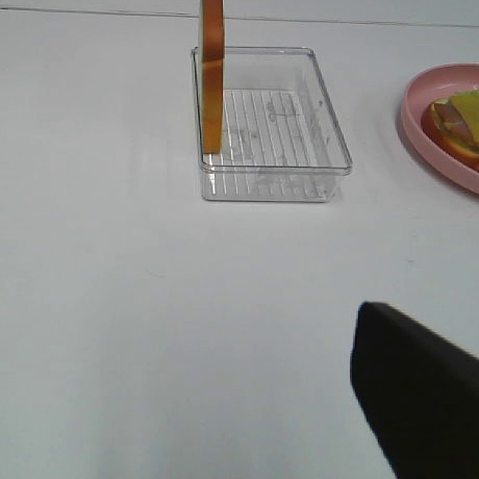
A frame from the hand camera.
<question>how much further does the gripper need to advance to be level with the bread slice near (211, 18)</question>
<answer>about 0.378 m</answer>
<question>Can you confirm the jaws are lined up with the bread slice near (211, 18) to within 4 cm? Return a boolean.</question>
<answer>false</answer>
